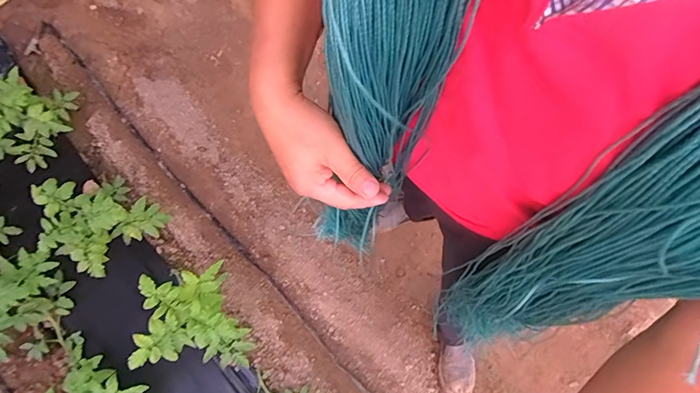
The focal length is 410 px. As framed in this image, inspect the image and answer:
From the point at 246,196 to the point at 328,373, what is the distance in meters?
0.58

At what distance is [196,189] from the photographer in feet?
4.16

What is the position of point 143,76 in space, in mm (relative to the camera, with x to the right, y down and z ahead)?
(-697, -406, 1378)

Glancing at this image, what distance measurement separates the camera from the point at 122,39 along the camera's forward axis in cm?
139.3

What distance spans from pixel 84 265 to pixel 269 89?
0.98 m

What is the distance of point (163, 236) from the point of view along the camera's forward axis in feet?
4.16

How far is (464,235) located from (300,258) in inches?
31.09

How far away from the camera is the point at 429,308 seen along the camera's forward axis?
125.2 centimetres

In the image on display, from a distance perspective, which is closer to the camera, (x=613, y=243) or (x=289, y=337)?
(x=613, y=243)

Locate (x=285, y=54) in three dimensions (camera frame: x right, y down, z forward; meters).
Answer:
(-0.057, -0.126, 0.360)

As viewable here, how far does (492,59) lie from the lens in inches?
7.78

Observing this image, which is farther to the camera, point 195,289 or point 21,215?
point 21,215

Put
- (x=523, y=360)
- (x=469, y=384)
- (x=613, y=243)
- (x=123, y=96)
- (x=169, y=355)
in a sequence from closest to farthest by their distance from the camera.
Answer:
(x=613, y=243) < (x=169, y=355) < (x=469, y=384) < (x=523, y=360) < (x=123, y=96)

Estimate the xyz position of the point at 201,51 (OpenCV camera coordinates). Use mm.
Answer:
(-541, -526, 1483)

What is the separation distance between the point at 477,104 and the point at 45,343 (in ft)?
4.74

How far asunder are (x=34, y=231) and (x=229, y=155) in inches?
24.18

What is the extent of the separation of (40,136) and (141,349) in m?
0.74

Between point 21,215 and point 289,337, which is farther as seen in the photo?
point 21,215

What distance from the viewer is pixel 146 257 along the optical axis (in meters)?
1.35

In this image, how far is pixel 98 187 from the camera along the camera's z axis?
1283 mm

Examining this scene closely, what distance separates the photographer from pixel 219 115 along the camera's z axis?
1.39m

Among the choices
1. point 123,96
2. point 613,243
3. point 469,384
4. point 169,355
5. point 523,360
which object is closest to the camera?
point 613,243

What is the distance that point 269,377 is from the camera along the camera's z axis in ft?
3.81
